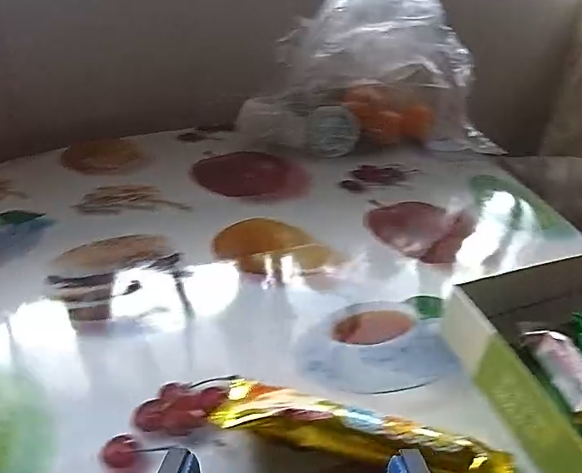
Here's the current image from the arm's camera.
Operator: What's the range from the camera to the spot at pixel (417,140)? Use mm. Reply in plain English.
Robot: It's about 488mm away.
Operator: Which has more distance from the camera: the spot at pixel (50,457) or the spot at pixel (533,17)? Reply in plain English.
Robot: The spot at pixel (533,17), it's more distant.
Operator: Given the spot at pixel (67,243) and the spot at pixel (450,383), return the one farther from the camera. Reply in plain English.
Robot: Probably the spot at pixel (67,243).
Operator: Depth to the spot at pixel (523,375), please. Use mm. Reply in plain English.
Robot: Approximately 217mm.
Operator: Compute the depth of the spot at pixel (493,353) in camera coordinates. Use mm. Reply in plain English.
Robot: It's 237mm away.
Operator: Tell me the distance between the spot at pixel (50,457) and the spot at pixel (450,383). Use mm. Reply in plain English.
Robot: Roughly 205mm in a straight line.
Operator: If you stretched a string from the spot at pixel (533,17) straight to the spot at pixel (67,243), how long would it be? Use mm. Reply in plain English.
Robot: Roughly 649mm in a straight line.
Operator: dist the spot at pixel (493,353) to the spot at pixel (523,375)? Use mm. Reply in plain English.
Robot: ~23mm
